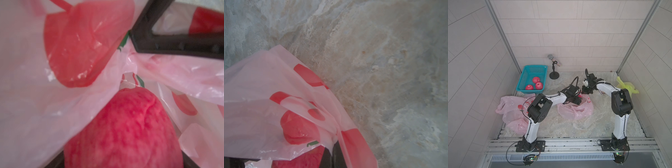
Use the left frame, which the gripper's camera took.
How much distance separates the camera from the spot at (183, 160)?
6.6 centimetres
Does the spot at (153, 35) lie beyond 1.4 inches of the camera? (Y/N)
Y
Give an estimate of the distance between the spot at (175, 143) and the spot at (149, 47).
5.6 centimetres
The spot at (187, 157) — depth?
6.8 centimetres
